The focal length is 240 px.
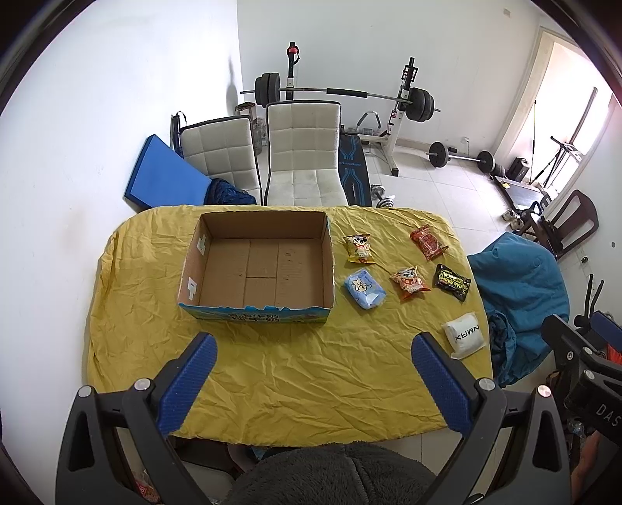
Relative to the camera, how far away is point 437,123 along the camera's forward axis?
78.34 inches

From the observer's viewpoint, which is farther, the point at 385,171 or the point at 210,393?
the point at 385,171

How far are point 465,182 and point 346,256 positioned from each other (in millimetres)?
2273

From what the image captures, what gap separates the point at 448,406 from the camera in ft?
0.238

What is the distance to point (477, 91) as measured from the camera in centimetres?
152.6

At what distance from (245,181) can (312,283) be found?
2.692 feet

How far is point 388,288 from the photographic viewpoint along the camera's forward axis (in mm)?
600

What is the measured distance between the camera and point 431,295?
0.588 metres

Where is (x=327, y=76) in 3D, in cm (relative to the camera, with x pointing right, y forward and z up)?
(11.0, 160.5, 165.5)

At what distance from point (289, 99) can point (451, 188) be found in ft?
5.667

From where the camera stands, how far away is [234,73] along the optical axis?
4.720 ft

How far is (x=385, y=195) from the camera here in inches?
71.80

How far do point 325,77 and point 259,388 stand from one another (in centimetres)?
225.6

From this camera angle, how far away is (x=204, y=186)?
1.018m

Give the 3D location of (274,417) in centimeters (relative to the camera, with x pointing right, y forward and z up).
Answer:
(-8.7, 42.8, -33.0)

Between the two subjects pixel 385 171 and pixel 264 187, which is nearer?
pixel 264 187

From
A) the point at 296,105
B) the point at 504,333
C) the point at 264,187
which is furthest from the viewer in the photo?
the point at 264,187
